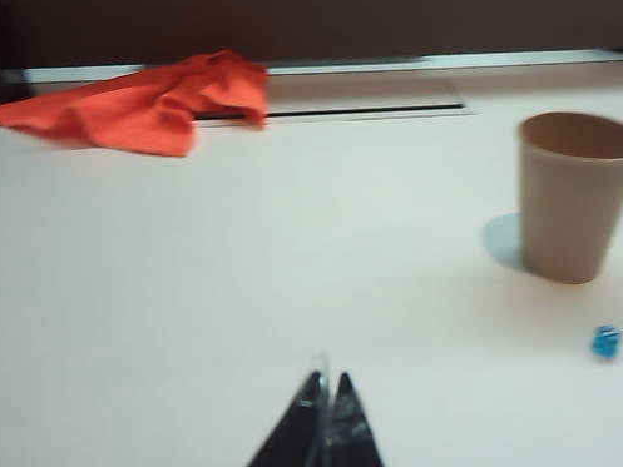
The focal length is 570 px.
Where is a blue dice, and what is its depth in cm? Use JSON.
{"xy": [607, 342], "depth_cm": 30.4}
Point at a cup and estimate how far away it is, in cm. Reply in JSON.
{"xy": [578, 194], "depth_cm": 32.3}
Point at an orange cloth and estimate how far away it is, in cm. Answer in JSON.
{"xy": [147, 104], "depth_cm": 57.8}
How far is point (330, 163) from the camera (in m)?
0.504
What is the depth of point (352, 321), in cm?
32.9
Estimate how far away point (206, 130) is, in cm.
56.1
